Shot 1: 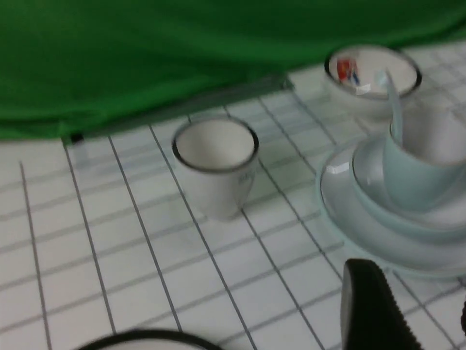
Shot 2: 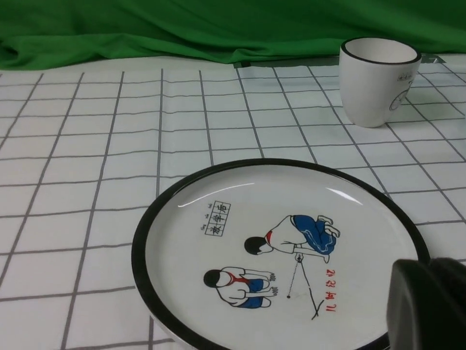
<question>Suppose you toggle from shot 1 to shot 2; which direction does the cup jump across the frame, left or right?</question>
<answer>Right</answer>
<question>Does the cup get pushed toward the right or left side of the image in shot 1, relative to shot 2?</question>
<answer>Left</answer>
